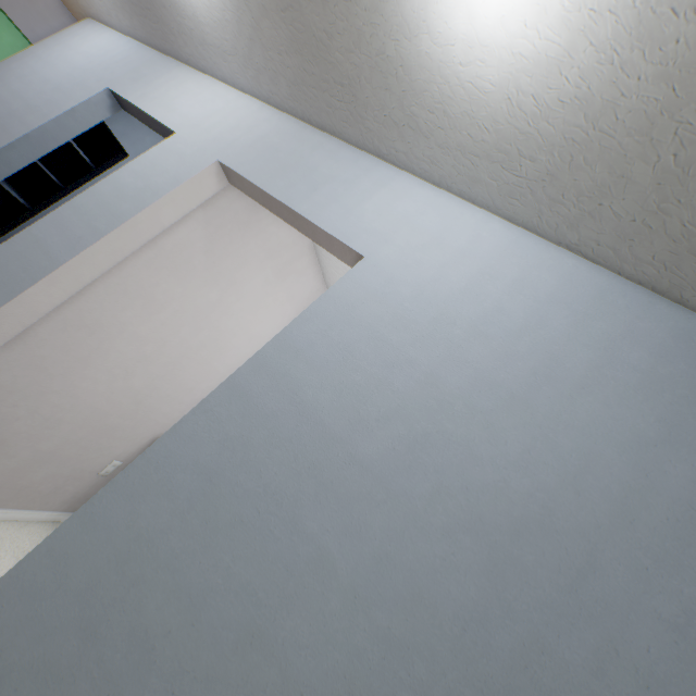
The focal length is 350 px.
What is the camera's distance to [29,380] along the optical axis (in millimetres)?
1647

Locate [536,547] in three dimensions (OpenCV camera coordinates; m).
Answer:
(0.40, 0.42, 0.73)

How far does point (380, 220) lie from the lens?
1229 mm

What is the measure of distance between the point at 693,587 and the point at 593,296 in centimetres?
68

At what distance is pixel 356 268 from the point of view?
1.14 metres

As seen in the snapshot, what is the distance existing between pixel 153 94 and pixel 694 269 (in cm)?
248

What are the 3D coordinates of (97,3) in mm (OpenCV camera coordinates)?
(-1669, -2291, 2316)

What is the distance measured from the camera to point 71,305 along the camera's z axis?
1580 mm

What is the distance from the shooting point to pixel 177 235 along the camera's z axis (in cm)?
174

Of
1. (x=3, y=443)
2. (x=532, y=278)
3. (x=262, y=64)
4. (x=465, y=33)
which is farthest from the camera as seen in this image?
(x=3, y=443)

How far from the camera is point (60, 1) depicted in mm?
2787

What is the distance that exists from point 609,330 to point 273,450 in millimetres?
943

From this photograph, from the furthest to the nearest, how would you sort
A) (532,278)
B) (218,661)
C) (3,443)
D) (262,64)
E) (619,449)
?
(3,443) → (262,64) → (532,278) → (619,449) → (218,661)

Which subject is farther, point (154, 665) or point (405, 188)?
point (405, 188)

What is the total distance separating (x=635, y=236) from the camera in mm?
891

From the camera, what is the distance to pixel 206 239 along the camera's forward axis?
1.87 metres

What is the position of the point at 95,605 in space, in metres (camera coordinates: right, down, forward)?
(-0.58, 0.59, 0.80)

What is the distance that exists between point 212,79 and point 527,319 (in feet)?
6.75

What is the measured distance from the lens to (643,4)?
616mm

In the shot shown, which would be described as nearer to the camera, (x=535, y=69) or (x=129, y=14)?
(x=535, y=69)

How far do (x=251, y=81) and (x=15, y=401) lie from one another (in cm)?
189

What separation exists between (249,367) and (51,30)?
3.76 meters

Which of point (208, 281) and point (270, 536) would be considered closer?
point (270, 536)
